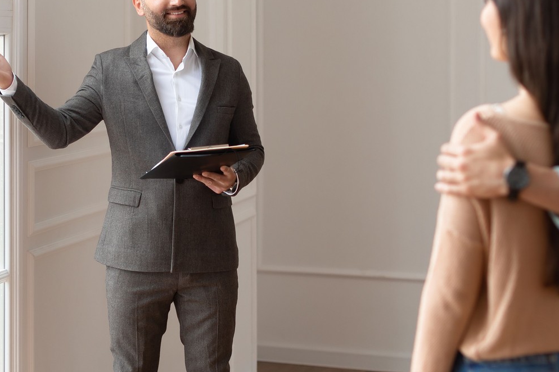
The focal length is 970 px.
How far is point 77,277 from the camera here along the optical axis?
320 centimetres

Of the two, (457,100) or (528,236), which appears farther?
(457,100)

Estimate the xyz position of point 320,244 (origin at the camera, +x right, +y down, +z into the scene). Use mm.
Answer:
(208, 295, 4902)

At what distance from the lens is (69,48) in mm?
3115

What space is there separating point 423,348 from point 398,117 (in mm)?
3315

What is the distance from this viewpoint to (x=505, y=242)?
1.41 m

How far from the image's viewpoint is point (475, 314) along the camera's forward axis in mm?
1460

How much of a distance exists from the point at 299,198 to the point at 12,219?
227cm

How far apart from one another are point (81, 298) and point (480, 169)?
84.0 inches

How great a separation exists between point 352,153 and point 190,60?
2081 millimetres

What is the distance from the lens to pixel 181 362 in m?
3.72

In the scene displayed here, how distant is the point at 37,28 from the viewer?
9.55ft

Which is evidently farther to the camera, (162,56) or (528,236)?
(162,56)

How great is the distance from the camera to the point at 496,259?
1412 millimetres

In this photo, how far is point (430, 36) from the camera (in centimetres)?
466

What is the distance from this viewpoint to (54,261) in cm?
306

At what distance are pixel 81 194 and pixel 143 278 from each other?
613 millimetres

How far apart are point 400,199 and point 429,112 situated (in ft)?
1.46

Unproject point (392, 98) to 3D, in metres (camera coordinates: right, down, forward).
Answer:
(0.55, -0.42, 4.73)

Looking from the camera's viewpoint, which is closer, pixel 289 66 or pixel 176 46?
pixel 176 46

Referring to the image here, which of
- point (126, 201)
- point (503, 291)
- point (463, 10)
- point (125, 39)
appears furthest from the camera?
point (463, 10)

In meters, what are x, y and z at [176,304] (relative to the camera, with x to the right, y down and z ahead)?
(-0.31, 0.35, 2.84)

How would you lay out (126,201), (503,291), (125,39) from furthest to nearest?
(125,39) > (126,201) > (503,291)
